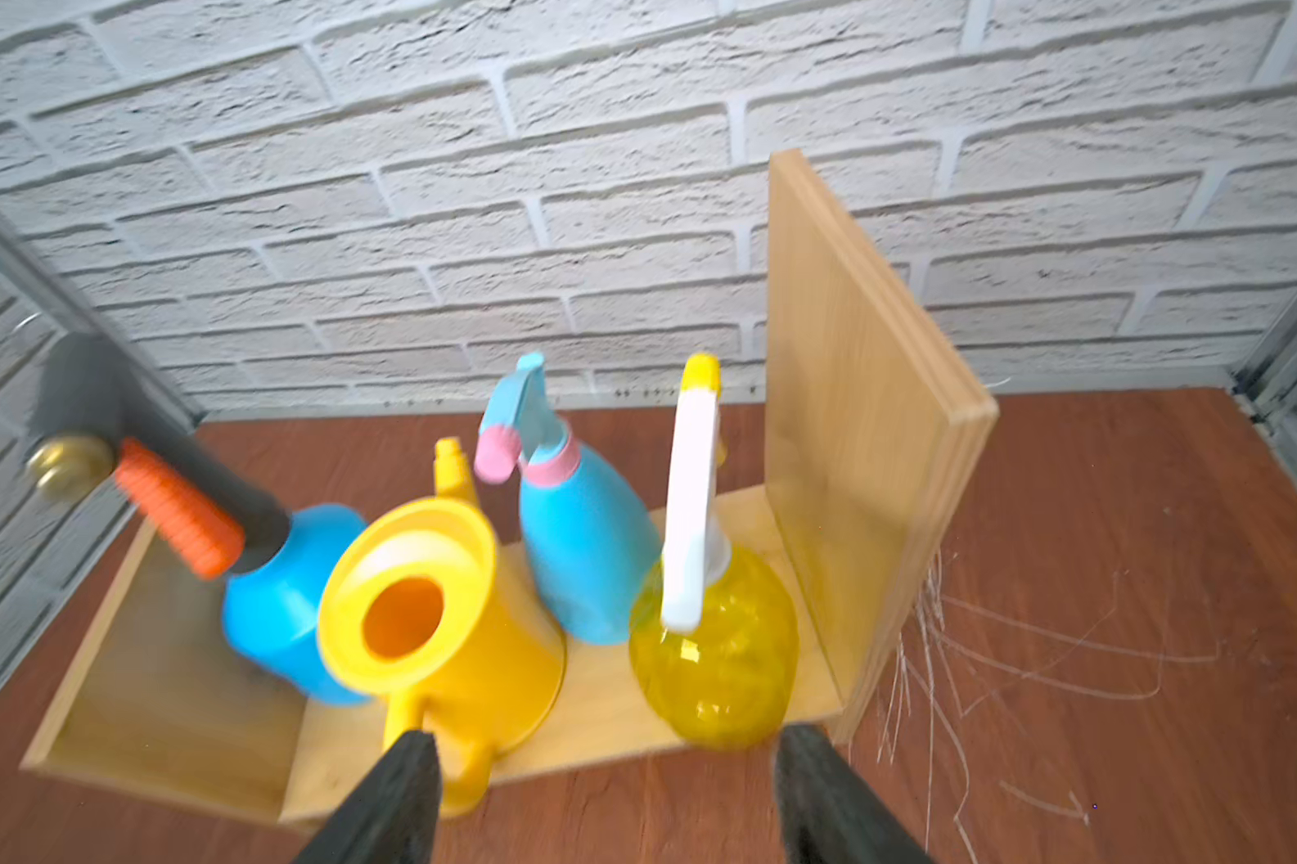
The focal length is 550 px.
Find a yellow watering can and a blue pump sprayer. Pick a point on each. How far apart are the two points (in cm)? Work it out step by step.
Yellow watering can: at (439, 634), depth ≈ 26.6 cm
Blue pump sprayer: at (592, 542), depth ≈ 30.3 cm
Gap across the image ≈ 8.0 cm
Depth gap = 30.3 - 26.6 = 3.7 cm
Distance = √(gap across the image² + depth gap²) = √(8.0² + 3.7²) = 8.8 cm
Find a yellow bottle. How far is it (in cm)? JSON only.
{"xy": [734, 604], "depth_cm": 26.3}
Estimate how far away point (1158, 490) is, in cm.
41.1
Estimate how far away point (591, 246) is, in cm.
48.5
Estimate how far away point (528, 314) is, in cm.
55.1
